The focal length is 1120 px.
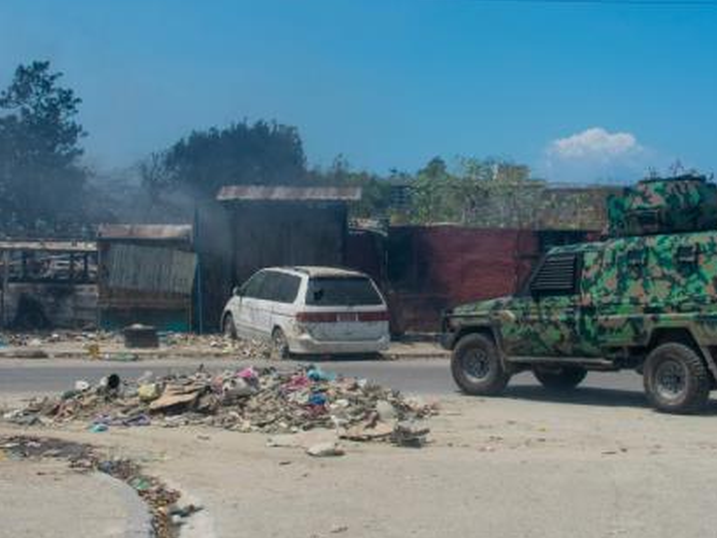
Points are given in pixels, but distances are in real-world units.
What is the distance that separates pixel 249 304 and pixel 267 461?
501 inches

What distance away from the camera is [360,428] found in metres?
11.6

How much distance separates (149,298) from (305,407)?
13.9 meters

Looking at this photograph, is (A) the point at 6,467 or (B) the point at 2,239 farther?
(B) the point at 2,239

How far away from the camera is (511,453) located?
34.8 ft

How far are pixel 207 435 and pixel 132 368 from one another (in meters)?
7.88

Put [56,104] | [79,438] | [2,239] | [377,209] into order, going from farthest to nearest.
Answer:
[56,104] → [377,209] → [2,239] → [79,438]

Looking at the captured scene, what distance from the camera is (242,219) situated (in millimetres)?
26113

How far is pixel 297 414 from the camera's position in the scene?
12.3 metres

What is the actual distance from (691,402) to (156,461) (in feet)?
20.8

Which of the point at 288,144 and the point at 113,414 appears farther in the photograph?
the point at 288,144

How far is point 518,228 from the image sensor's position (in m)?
26.4

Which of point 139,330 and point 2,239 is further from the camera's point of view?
point 2,239

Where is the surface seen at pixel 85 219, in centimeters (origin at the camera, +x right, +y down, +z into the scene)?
(-1185, -213, 4858)

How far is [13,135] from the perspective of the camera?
5001cm

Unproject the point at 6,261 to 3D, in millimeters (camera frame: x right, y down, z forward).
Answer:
(-8325, -165, 26467)

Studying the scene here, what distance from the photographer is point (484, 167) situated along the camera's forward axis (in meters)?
36.5

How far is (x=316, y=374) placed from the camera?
1400cm

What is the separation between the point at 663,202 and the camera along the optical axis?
14.2 m

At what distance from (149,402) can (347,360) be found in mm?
8781

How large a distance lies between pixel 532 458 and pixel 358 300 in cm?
1086

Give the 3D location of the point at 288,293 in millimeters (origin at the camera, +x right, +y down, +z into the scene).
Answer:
(-1317, 461, 21041)

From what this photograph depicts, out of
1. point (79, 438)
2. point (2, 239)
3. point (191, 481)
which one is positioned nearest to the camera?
point (191, 481)
